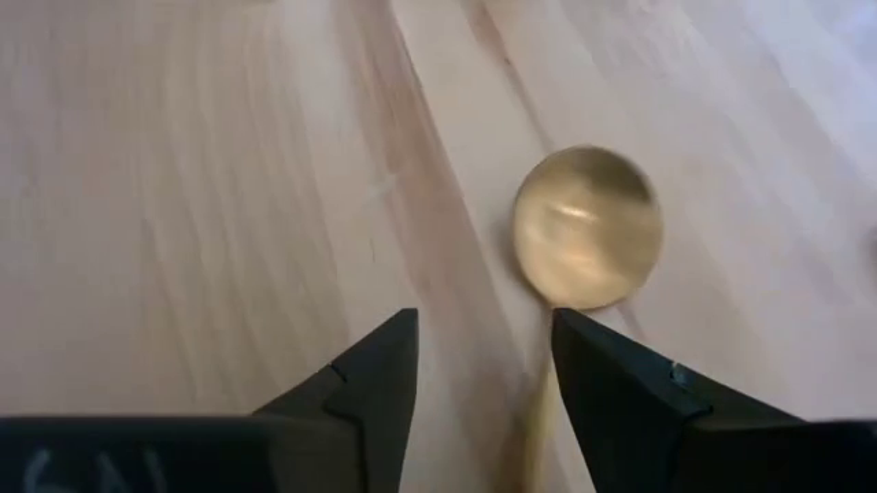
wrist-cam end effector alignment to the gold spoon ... 4 centimeters right, then 1 centimeter up
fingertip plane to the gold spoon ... 4 centimeters
